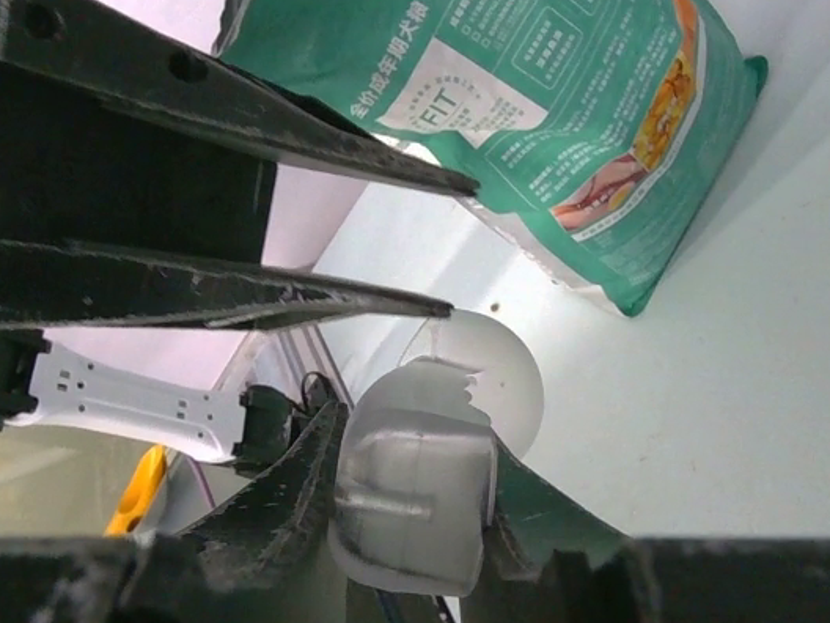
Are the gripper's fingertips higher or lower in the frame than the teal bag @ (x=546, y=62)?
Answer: In the frame, the gripper's fingertips appear lower than the teal bag @ (x=546, y=62).
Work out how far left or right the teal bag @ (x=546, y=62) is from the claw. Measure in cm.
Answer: 6.9 centimetres right to line up with the teal bag @ (x=546, y=62).
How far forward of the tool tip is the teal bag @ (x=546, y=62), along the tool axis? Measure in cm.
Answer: Roughly 22.9 centimetres.
